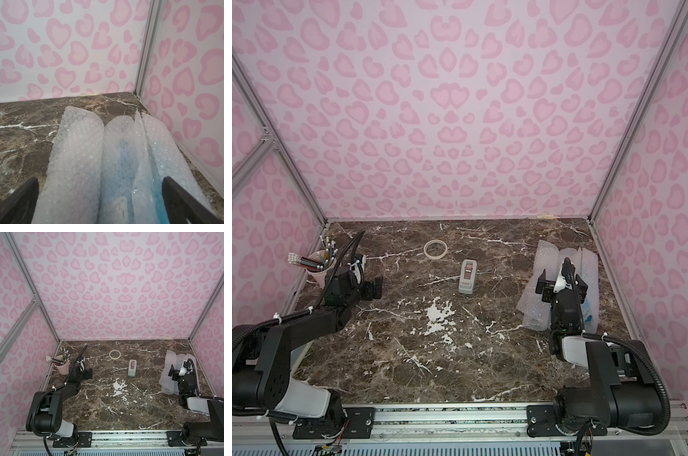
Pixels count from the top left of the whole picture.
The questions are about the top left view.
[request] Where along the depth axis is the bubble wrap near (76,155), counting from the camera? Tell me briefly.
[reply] Roughly 18.0 cm.
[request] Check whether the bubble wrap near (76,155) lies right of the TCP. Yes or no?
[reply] No.
